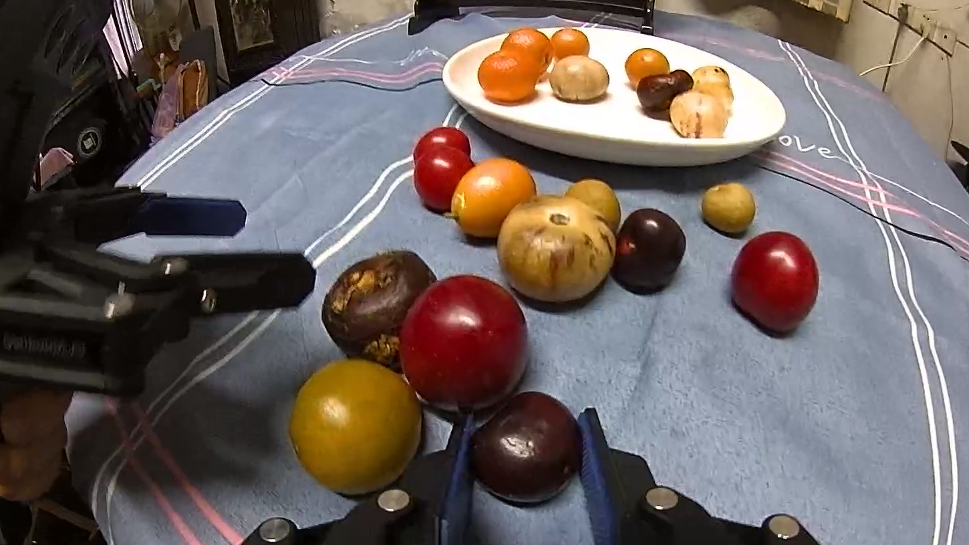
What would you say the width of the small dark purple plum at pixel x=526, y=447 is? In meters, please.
0.031 m
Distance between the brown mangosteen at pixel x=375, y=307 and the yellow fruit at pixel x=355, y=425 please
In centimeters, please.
4.9 cm
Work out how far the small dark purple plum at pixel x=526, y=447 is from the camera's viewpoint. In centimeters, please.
10.3 cm
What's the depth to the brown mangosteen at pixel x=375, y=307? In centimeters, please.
13.2 cm
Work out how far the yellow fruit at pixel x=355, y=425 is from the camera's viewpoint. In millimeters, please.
95 mm
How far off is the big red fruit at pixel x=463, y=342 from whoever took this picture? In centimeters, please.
10.9 cm
